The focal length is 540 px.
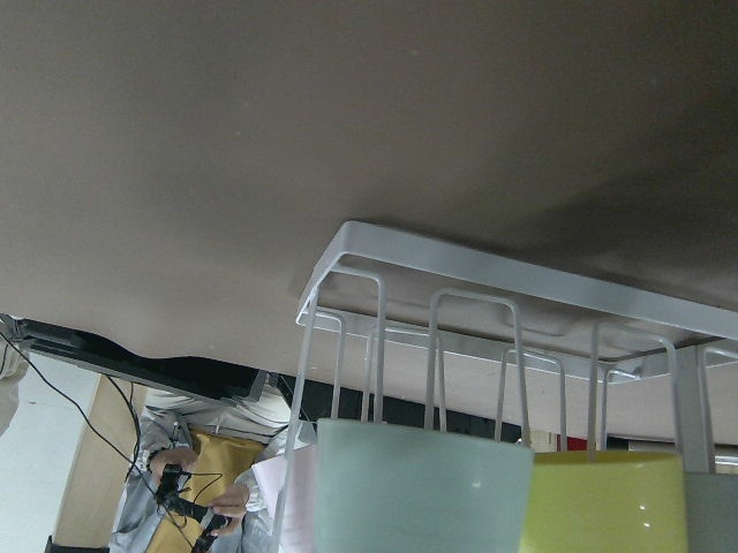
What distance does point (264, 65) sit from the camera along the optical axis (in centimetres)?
13.6

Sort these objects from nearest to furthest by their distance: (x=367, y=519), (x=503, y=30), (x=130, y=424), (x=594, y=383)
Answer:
1. (x=503, y=30)
2. (x=367, y=519)
3. (x=594, y=383)
4. (x=130, y=424)

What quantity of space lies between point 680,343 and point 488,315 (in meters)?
0.113

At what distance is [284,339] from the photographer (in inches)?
17.35

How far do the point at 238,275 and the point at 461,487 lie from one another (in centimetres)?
18.8

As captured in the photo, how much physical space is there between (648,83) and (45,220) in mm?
259

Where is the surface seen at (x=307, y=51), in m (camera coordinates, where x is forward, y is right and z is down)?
(0.130, -0.015, -0.055)

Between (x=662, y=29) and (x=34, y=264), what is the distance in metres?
0.348

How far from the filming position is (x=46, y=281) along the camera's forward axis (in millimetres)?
364

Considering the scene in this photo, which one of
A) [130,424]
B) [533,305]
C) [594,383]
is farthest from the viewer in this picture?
[130,424]

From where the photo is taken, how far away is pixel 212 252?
270 millimetres

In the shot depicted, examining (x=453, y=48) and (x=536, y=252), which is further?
(x=536, y=252)

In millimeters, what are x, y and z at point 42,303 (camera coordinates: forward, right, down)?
(432, -264, 19)

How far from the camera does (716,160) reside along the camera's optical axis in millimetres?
148

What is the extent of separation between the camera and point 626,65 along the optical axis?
0.121 meters

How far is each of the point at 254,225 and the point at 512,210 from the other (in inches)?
4.27

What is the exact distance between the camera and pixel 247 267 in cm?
28.6

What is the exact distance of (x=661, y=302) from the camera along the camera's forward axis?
0.242 meters

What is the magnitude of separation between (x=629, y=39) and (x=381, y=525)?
13.9 cm

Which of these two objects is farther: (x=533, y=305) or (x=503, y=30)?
(x=533, y=305)

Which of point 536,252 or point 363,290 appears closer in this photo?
point 536,252

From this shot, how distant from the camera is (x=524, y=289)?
22.5 centimetres

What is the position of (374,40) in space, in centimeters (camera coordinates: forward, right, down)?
(12.4, 0.1, -5.5)
